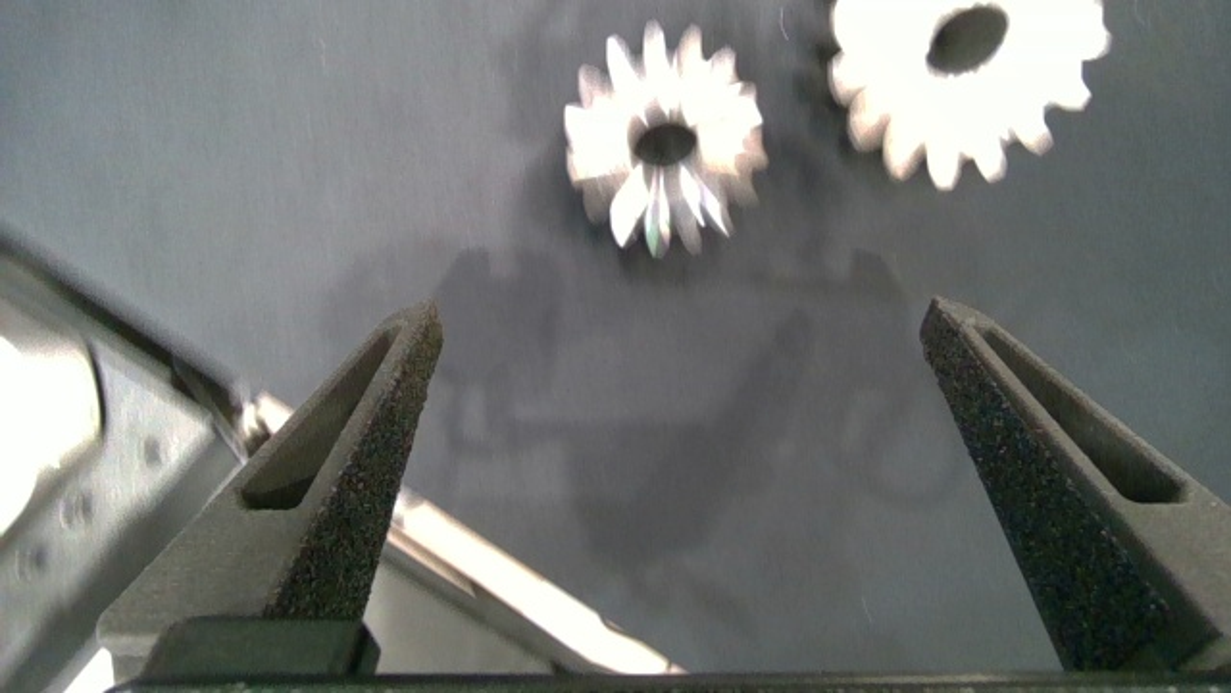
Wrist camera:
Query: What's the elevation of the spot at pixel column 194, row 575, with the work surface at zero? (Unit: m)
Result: 0.115 m
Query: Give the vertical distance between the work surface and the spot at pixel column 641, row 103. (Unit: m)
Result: 0.025 m
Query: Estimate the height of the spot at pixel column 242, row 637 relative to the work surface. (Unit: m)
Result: 0.122 m
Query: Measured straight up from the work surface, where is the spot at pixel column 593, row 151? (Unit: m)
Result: 0.024 m
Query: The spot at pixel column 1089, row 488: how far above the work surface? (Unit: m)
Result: 0.096 m
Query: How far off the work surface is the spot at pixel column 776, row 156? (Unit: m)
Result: 0.000 m
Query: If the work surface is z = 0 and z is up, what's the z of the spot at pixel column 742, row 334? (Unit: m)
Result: 0.000 m
